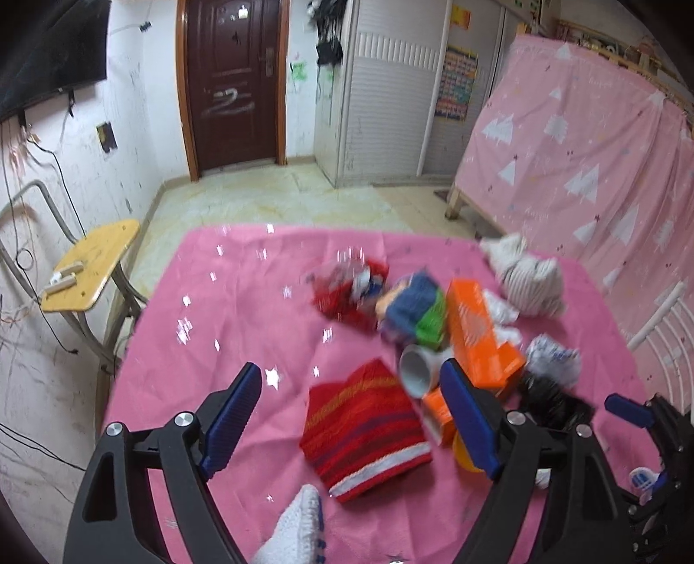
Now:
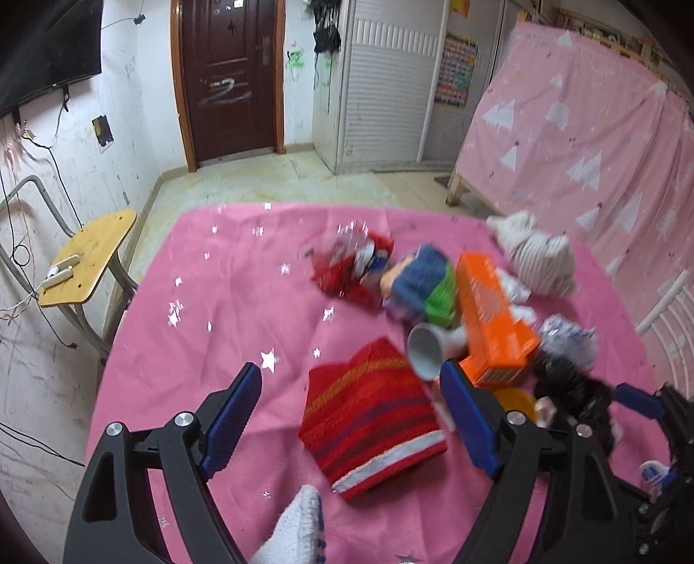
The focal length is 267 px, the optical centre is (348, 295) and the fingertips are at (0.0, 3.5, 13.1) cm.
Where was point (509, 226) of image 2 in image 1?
[501, 248]
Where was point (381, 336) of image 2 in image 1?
[375, 357]
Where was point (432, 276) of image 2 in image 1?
[423, 302]
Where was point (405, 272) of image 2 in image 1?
[398, 299]
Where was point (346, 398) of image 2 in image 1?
[342, 413]
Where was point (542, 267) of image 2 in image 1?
[530, 291]
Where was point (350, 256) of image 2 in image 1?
[348, 282]
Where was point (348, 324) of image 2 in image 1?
[346, 345]
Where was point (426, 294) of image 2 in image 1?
[416, 320]
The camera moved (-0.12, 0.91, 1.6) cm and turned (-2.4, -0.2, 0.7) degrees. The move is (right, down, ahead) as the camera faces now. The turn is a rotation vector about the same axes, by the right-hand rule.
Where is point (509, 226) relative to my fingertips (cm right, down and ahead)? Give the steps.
Match in image 1: (501, 248)
Lens distortion: too large to triangulate
Estimated depth ≈ 24.3 cm
Right of the camera ≈ 17.3 cm
Down from the camera ≈ -7.4 cm
From the fingertips = (right, down, depth) − fingertips = (17.3, -7.4, 24.3) − (0.0, 3.5, 13.1) = (17.3, -10.9, 11.2) cm
Between the fingers? no
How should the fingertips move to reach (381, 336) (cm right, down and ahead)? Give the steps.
Match in image 1: (375, 357)
Lens distortion: small
Without the rotation = (375, 357) rotated by (2.4, 0.2, -0.7) degrees = (376, 345)
Disparity in y = 345 − 336 = 9 px, too small to triangulate
Estimated depth ≈ 15.9 cm
Right of the camera = (x − centre x) × depth ÷ focal length = (381 − 348) × 15.9 ÷ 267 = 2.0 cm
Down from the camera = (y − centre y) × depth ÷ focal length = (336 − 295) × 15.9 ÷ 267 = 2.4 cm
From the fingertips = (right, down, depth) − fingertips = (2.0, 2.4, 15.9) − (0.0, 3.5, 13.1) = (2.0, -1.1, 2.8) cm
Between the fingers? no
